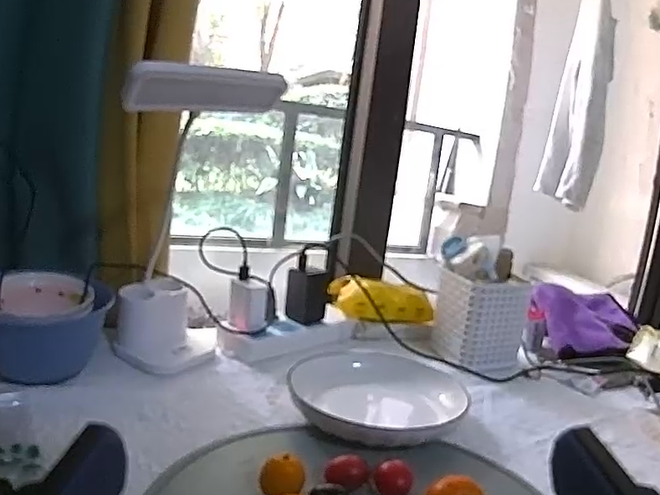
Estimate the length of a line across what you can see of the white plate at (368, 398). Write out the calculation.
Real span ≈ 17.4 cm
Opposite edges: (291, 393), (469, 405)
Span in the image = √((469 − 291)² + (405 − 393)²) = 178 px
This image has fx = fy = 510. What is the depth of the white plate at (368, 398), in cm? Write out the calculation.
Distance = focal length × real span ÷ span in the image = 510 × 17.4 ÷ 178 = 49.9 cm
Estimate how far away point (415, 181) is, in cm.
248.3
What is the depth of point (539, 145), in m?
2.29
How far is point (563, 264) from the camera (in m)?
2.49
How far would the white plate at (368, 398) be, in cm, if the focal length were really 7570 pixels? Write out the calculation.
Distance = focal length × real span ÷ span in the image = 7570 × 17.4 ÷ 178 = 740.0 cm
